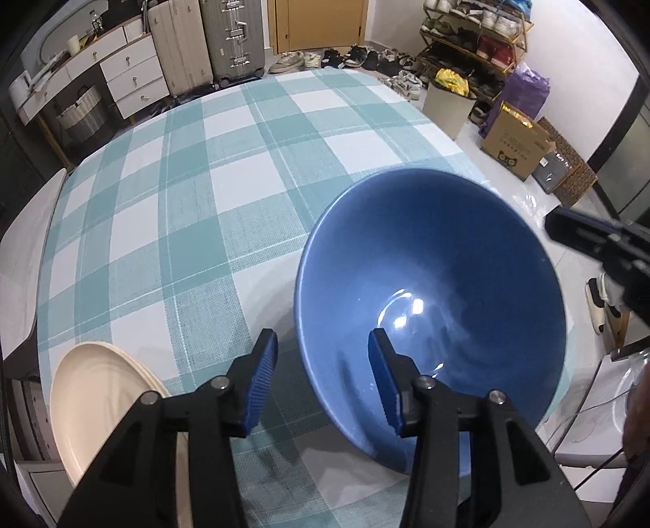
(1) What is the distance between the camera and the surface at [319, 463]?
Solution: roughly 0.151 metres
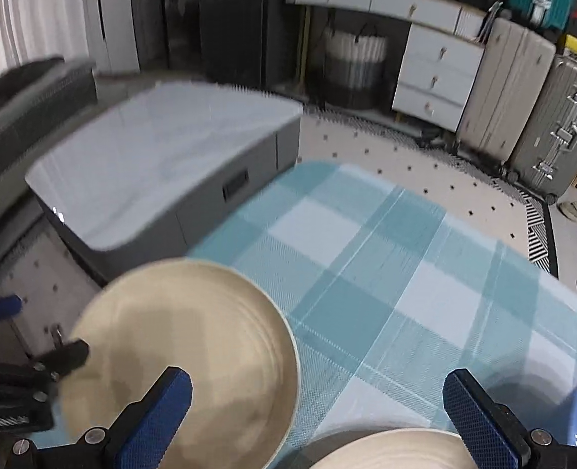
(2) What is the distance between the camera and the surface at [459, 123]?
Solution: roughly 1.257 metres
